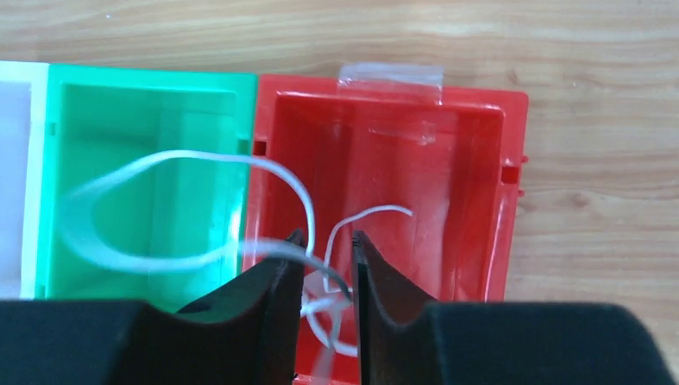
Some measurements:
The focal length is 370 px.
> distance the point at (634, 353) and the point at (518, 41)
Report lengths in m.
Approximately 0.233 m
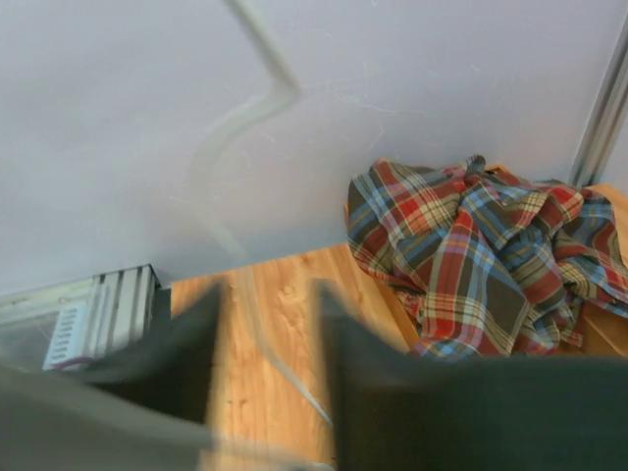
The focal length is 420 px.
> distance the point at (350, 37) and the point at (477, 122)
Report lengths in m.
Approximately 0.236 m
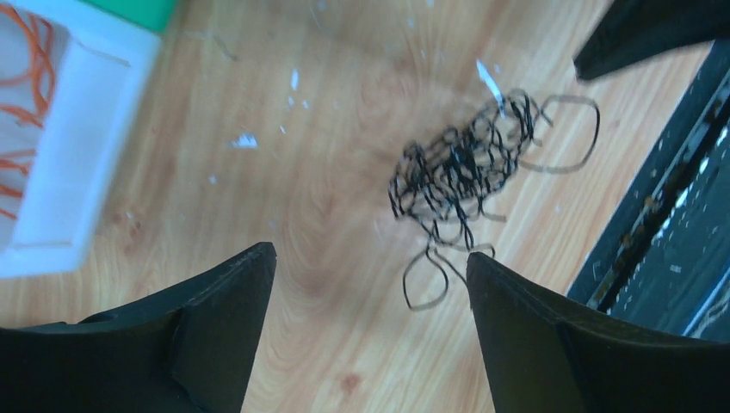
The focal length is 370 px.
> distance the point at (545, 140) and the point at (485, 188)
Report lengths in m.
Approximately 0.045 m
